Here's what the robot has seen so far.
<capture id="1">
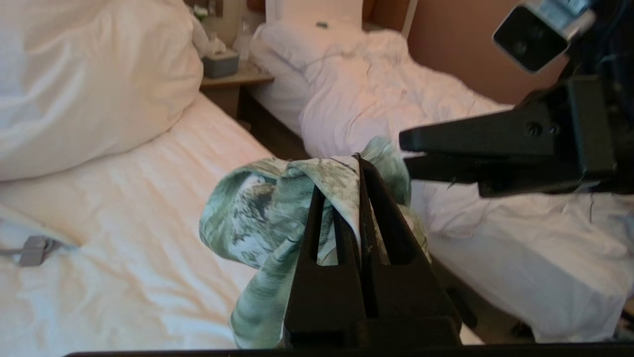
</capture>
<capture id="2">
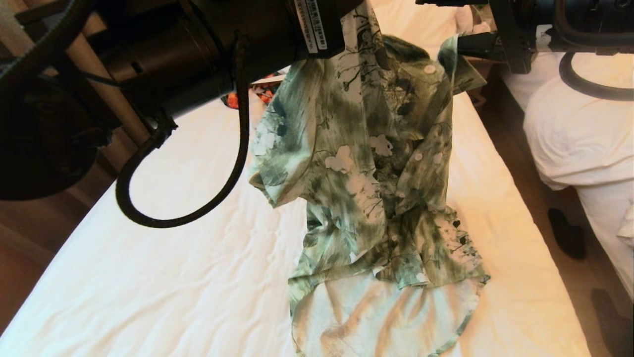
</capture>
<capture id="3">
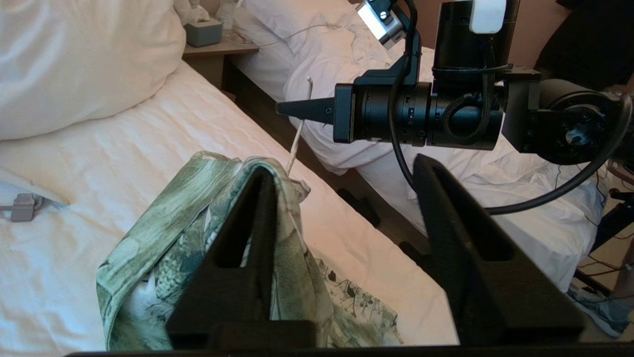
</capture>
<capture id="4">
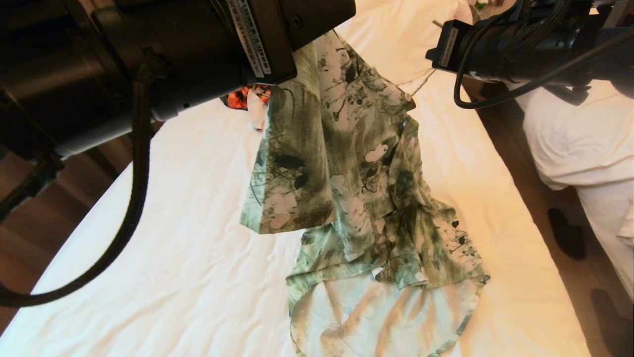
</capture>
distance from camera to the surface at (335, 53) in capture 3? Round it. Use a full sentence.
The surface at (335, 53) in capture 3 is at a depth of 1.29 metres.

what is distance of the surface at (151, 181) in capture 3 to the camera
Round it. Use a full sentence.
From the lens, the surface at (151, 181) in capture 3 is about 0.67 metres away.

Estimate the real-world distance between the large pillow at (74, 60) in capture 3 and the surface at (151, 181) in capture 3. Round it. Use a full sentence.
A string stretched from the large pillow at (74, 60) in capture 3 to the surface at (151, 181) in capture 3 would measure 0.29 metres.

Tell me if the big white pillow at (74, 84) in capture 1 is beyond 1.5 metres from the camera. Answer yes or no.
no

